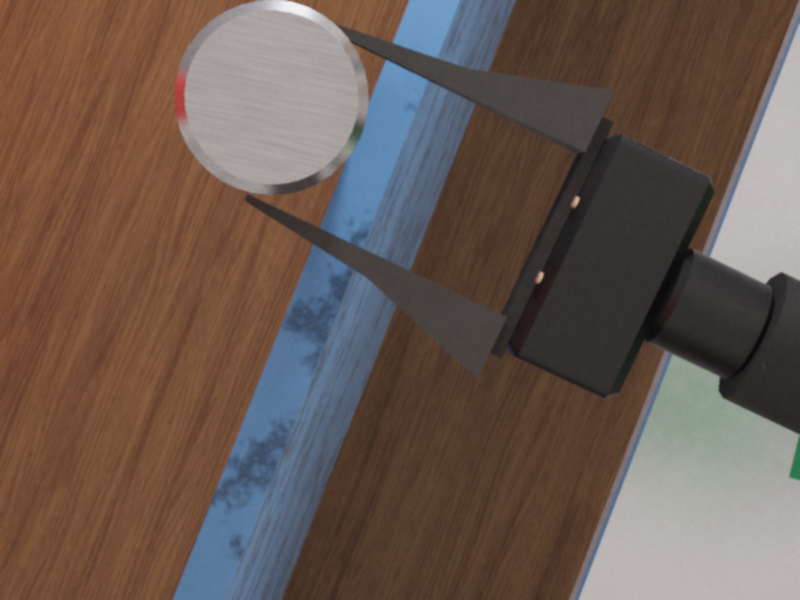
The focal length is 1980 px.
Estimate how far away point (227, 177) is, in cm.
75.4
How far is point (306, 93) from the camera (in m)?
0.752
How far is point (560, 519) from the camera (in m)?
1.803
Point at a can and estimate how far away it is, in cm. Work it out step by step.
Position in the image: (271, 97)
Edge pixels: (202, 29), (339, 166)
Size in pixels = √((339 − 202)² + (166 − 29)²) = 194 px
True size ≈ 7.3 cm
Depth = focal length × true size / size in pixels = 1980 × 7.3 / 194 = 74.5 cm
